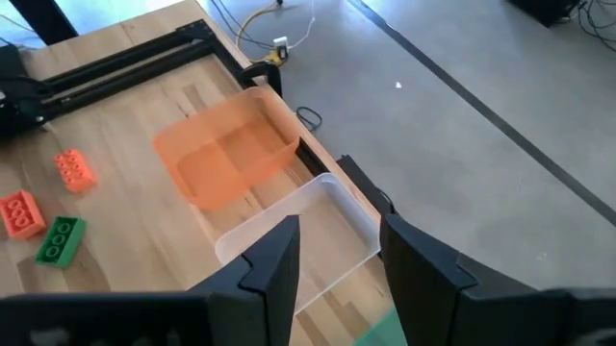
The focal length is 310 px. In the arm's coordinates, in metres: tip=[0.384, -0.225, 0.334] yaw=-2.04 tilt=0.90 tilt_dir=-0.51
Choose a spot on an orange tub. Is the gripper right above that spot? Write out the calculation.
Orange tub: at (225, 148)
Going straight down, the gripper lands at: (311, 323)
Error right in the image ≈ -0.144 m
Error up in the image ≈ 0.260 m
Image right, in the arm's axes = (cos(yaw), sin(yaw)) = (cos(-2.04), sin(-2.04)) = (-0.452, -0.892)
Image up, in the arm's axes = (-sin(yaw), cos(yaw)) = (0.892, -0.452)
Move = error right * image right + error up * image up = -0.144 * (-0.452, -0.892) + 0.260 * (0.892, -0.452) = (0.297, 0.011) m
Target = tip + move = (0.384, -0.225) + (0.297, 0.011) = (0.681, -0.214) m
Length of the move = sqrt(0.297^2 + 0.011^2) = 0.297 m
Lined up (within 0.02 m)? 0.297 >= 0.02, so no
